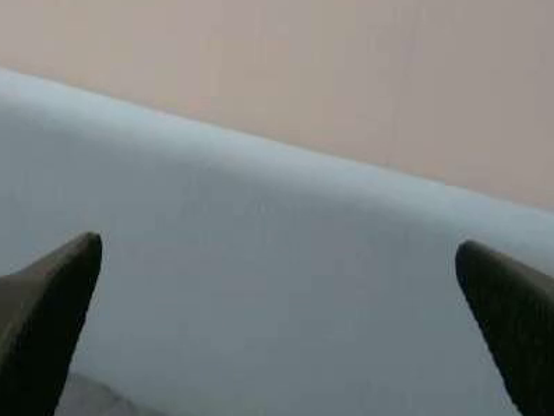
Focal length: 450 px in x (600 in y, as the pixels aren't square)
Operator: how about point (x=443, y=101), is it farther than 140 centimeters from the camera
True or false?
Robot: False
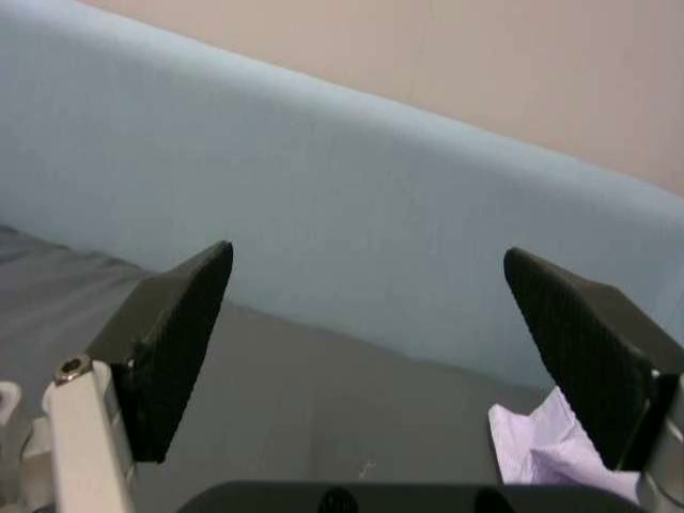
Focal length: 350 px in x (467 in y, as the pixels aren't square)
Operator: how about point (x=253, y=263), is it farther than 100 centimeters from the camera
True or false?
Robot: False
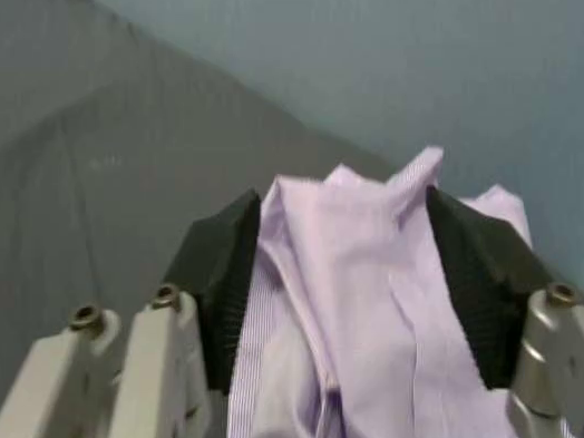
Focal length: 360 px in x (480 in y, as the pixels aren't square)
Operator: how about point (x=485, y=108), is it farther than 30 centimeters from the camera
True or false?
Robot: True
